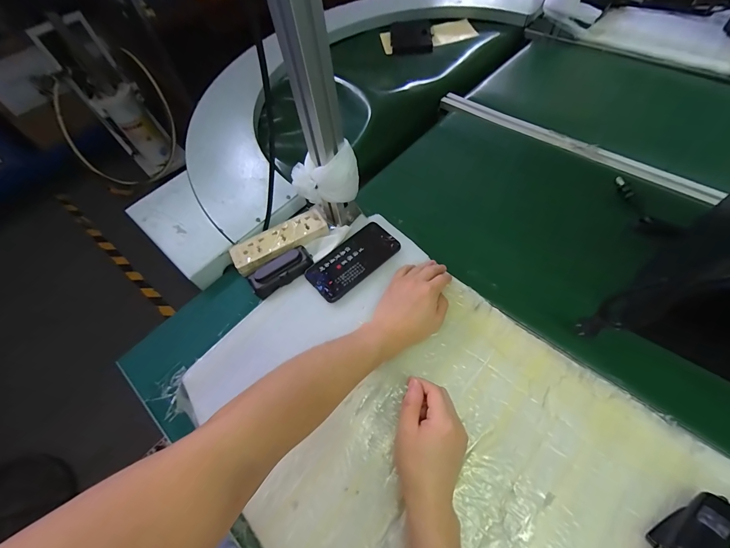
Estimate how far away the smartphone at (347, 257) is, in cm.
52.7
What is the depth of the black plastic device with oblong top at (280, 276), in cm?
52.5
